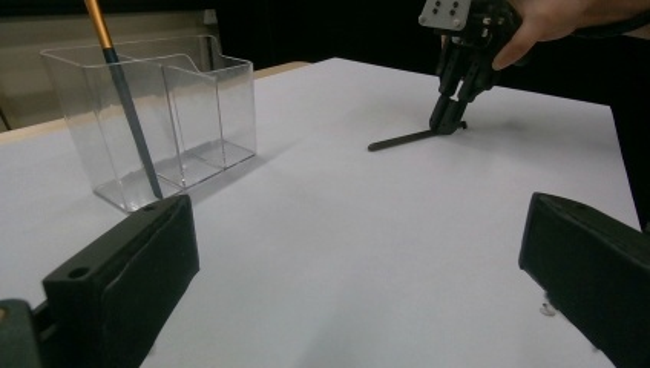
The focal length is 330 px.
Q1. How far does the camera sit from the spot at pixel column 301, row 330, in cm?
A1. I'd estimate 16.5 cm.

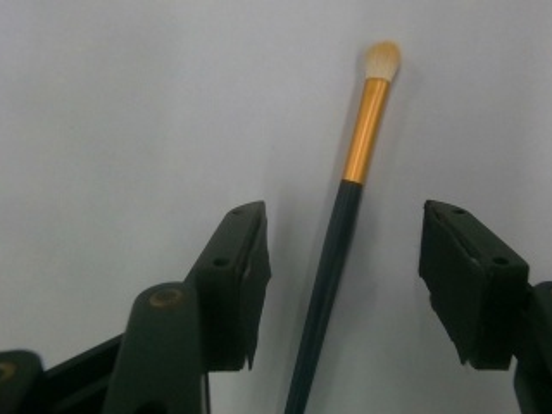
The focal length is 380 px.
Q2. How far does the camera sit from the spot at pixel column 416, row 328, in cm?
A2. I'd estimate 12.5 cm.

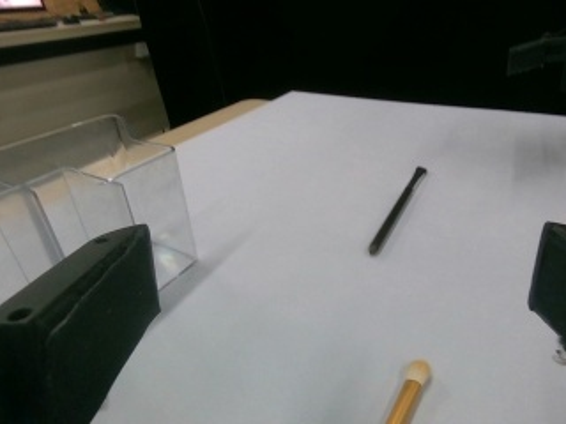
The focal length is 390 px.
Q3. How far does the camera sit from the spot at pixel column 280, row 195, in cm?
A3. I'd estimate 36.0 cm.

